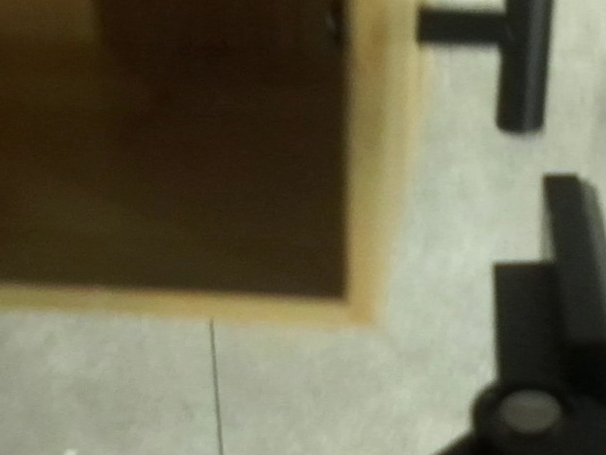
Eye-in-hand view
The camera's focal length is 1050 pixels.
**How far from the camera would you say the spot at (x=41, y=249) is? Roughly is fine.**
220 mm.

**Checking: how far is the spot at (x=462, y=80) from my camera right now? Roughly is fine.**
333 mm.

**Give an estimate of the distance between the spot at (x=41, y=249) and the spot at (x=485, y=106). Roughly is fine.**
165 mm.

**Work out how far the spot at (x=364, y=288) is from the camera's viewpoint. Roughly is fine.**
195 mm.

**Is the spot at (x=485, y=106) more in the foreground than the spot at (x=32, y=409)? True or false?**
True.

